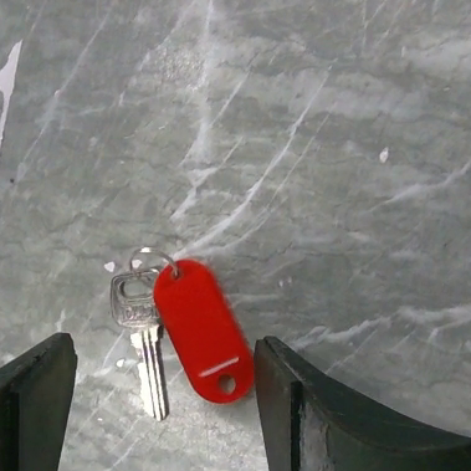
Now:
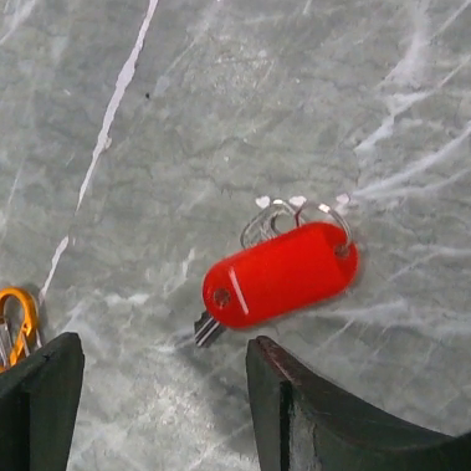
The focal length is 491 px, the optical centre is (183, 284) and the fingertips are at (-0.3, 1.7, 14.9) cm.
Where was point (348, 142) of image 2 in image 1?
[165, 212]
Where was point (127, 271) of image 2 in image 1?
[16, 333]
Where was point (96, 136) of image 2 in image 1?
out of view
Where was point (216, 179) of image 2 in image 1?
[73, 249]
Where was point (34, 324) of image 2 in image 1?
out of view
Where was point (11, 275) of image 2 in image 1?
out of view
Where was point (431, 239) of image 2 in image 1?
[235, 289]
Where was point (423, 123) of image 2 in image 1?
[216, 193]
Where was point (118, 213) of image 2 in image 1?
[3, 283]
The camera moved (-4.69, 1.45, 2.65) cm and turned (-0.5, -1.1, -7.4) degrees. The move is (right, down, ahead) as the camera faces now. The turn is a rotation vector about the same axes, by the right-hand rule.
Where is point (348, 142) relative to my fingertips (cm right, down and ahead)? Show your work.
In image 1: (165, 212)
Lens distortion: small
With the camera's turn undone = (165, 212) rotated by (0.5, 1.1, 7.4) degrees = (184, 207)
Parallax in x = 184 - 348 = -164 px
Pixels from centre = 184 - 183 = 1 px
Depth = (focal length * move right - pixels from centre * move ahead) / parallax = (491 * (-4.69) - 1 * 2.65) / (-164) = (-2302.79 - 2.65) / (-164) = -2305.44 / (-164) = 14.1 cm
Right of the camera = (x - centre x) * depth / focal length = (348 - 183) * 14.1 / 491 = 4.7 cm
Down from the camera = (y - centre y) * depth / focal length = (142 - 284) * 14.1 / 491 = -4.1 cm
From the fingertips = (right, down, depth) - fingertips = (4.7, -4.1, 14.1) - (-0.3, 1.7, 14.9) = (5.0, -5.8, -0.8) cm
Between the fingers? no
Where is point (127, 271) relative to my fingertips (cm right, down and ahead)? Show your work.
In image 1: (16, 333)
Lens distortion: small
With the camera's turn undone = (16, 333) rotated by (0.5, 1.1, 7.4) degrees = (22, 307)
Parallax in x = 22 - 127 = -105 px
Pixels from centre = 22 - 183 = -161 px
Depth = (focal length * move right - pixels from centre * move ahead) / parallax = (491 * (-4.69) - (-161) * 2.65) / (-105) = (-2302.79 - (-426.65)) / (-105) = -1876.14 / (-105) = 17.9 cm
Right of the camera = (x - centre x) * depth / focal length = (127 - 183) * 17.9 / 491 = -2.0 cm
Down from the camera = (y - centre y) * depth / focal length = (271 - 284) * 17.9 / 491 = -0.5 cm
From the fingertips = (right, down, depth) - fingertips = (-2.0, -0.5, 17.9) - (-0.3, 1.7, 14.9) = (-1.7, -2.2, 3.0) cm
Between the fingers? no
